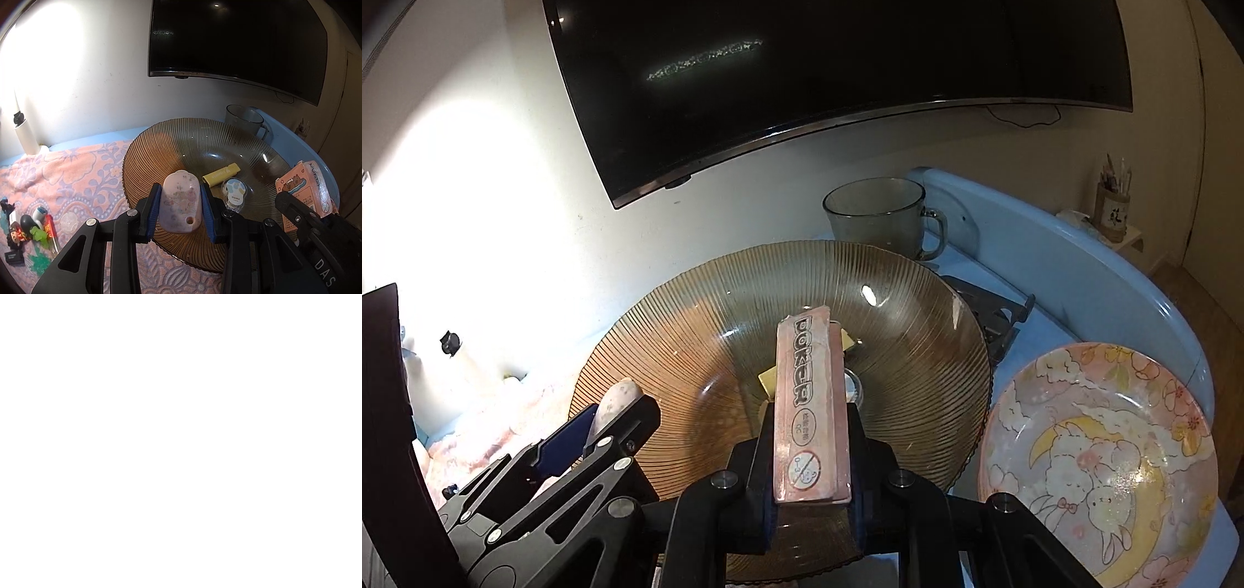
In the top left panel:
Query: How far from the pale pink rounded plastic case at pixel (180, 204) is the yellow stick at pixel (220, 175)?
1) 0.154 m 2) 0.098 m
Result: 1
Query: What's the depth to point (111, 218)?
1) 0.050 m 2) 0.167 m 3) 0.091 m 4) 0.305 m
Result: 2
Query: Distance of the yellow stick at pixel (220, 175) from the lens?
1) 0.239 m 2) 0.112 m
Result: 1
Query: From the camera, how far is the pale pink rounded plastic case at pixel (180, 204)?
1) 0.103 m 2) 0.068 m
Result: 1
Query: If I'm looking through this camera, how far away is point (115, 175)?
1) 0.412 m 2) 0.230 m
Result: 2
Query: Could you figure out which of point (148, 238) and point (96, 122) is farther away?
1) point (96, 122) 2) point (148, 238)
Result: 1
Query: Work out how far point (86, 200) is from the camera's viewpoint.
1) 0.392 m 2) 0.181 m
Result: 2
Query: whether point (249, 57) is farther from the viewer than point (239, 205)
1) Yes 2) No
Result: 1
